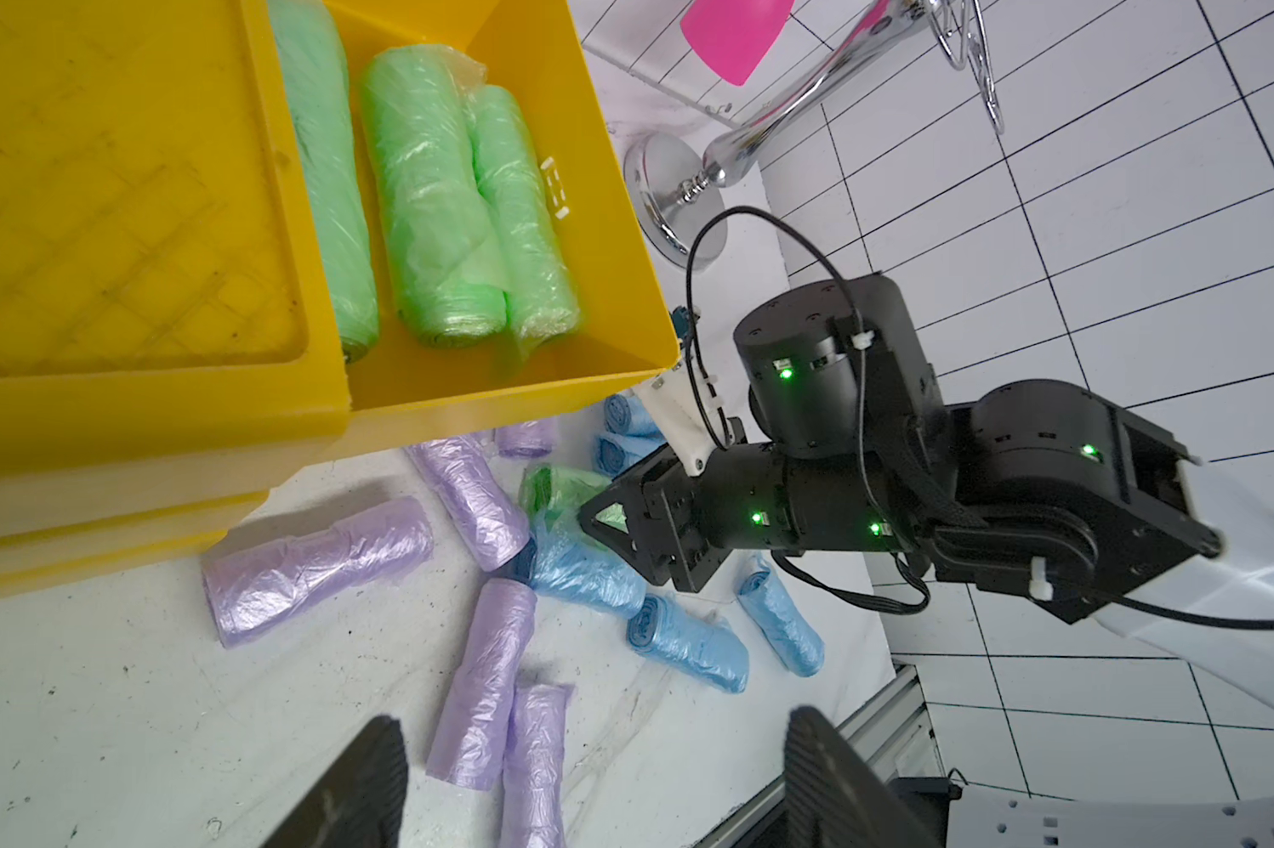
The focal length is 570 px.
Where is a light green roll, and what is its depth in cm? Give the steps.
Position in the image: (545, 312)
Opposite edges: (479, 87), (550, 337)
Span in the image = sqrt((550 - 479)**2 + (337 - 87)**2) = 260 px
Physical span ~ 10.4 cm
Depth = focal length * physical span / span in the image = 570 * 10.4 / 260 = 22.8 cm
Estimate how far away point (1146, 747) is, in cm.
56.3
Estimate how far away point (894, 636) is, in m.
0.74
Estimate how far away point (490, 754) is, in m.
0.32
